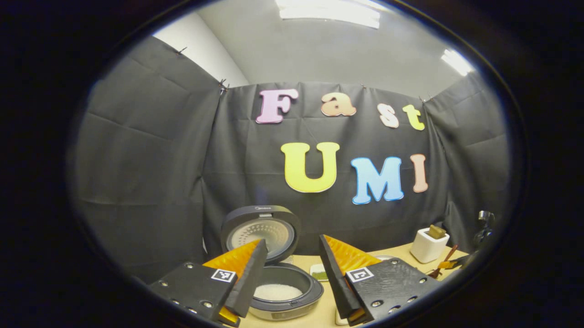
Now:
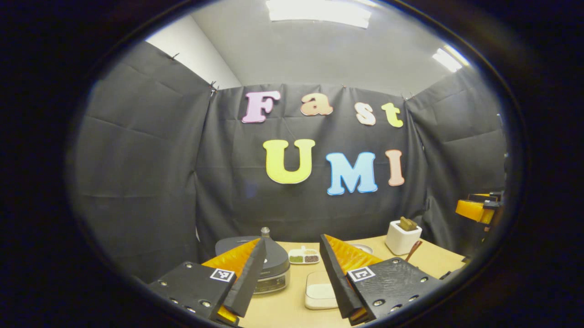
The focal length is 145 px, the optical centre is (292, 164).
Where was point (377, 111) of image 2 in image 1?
[399, 113]
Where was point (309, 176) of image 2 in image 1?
[334, 183]
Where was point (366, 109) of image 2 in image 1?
[388, 111]
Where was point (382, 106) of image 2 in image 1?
[403, 108]
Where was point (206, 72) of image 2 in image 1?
[214, 70]
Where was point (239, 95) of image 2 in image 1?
[252, 94]
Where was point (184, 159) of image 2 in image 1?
[190, 163]
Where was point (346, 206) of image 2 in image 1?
[372, 215]
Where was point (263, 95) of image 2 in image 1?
[279, 94]
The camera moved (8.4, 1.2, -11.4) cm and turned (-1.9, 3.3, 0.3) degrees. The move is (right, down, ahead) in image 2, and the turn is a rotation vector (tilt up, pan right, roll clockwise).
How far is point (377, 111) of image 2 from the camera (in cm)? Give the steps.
In image 1: (399, 113)
Lens distortion: too large to triangulate
Estimated depth ≈ 105.5 cm
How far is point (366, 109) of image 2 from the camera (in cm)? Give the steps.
In image 1: (388, 111)
Lens distortion: too large to triangulate
Estimated depth ≈ 105.5 cm
